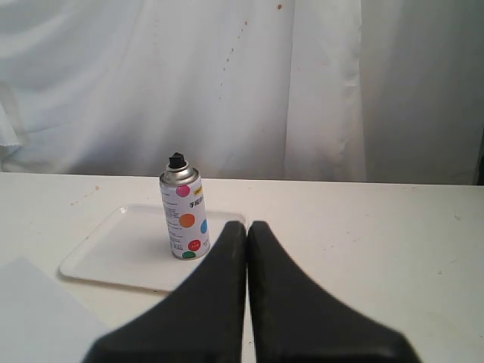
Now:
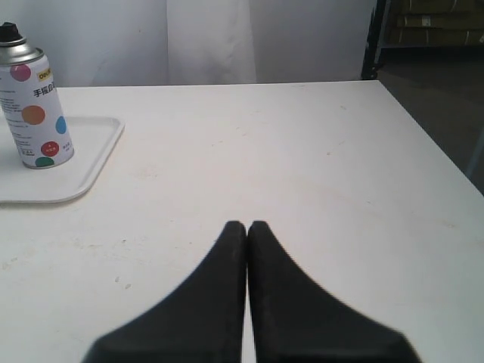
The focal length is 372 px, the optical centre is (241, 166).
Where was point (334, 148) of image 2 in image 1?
[446, 266]
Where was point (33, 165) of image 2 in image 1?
[180, 257]
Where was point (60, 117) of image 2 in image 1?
[204, 220]
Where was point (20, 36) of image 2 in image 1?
[185, 163]
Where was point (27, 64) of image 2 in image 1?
[188, 185]
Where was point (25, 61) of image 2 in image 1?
[187, 183]
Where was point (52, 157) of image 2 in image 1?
[195, 252]
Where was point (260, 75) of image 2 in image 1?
[369, 166]
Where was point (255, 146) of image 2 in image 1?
[365, 255]
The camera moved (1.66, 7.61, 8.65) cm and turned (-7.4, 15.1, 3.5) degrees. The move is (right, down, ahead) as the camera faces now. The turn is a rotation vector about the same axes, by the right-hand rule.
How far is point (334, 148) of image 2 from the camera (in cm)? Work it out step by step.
Same point in image 1: (446, 266)
Lens distortion: small
Corrected for the turn = (446, 266) rotated by (7.4, -15.1, -3.5) degrees = (333, 200)
Disparity in y = 200 − 148 = 52 px
Pixels from centre = 200 − 166 = 34 px
Depth = (focal length × move down − pixels from centre × move ahead) / disparity = (372 × 7.61 − 34 × 8.65) / 52 = (2830.92 − 294.1) / 52 = 2536.82 / 52 = 48.8 cm
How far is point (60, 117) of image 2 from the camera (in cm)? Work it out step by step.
Same point in image 1: (204, 220)
Lens distortion: small
Corrected for the turn = (204, 220) rotated by (7.4, -15.1, -3.5) degrees = (103, 179)
Disparity in y = 179 − 117 = 62 px
Pixels from centre = 179 − 166 = 13 px
Depth = (focal length × move down − pixels from centre × move ahead) / disparity = (372 × 7.61 − 13 × 8.65) / 62 = (2830.92 − 112.45) / 62 = 2718.47 / 62 = 43.8 cm
